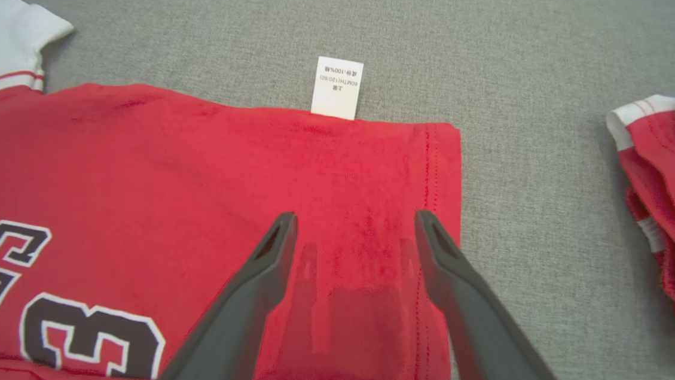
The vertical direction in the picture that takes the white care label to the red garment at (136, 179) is down.
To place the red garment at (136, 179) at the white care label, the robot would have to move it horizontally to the right in the image.
